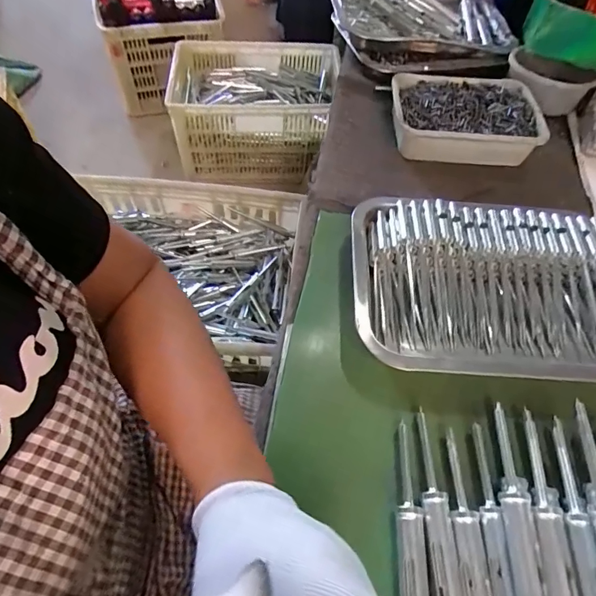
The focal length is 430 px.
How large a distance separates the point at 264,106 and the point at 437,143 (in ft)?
2.429

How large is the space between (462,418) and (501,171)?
1.060 feet

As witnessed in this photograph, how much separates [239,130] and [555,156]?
2.518 ft

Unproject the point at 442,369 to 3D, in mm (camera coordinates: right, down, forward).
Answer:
(110, 55, 325)

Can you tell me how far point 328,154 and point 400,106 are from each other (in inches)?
3.82

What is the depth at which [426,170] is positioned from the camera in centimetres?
50.6

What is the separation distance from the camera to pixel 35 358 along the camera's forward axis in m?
0.211

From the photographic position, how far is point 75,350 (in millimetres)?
222

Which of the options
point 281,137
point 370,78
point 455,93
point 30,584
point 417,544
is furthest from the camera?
point 281,137

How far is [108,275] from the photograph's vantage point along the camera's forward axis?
310 millimetres

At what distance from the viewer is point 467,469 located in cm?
32.4

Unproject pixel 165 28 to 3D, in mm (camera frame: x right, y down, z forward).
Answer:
(-365, -742, 1174)

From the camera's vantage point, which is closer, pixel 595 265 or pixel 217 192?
pixel 595 265

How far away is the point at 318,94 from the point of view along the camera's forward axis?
1183 millimetres

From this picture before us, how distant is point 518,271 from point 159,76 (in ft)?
4.008

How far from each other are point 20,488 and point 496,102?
58.5 cm

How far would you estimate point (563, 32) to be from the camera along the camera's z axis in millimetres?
527

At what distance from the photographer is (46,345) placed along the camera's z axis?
0.703 ft

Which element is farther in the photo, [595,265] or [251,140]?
[251,140]

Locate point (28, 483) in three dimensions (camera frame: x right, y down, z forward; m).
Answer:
(-0.127, 0.087, 0.201)

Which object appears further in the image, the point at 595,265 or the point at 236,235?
the point at 236,235

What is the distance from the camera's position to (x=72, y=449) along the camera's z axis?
21.6 centimetres

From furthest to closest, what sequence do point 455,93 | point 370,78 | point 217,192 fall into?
point 217,192 > point 370,78 > point 455,93
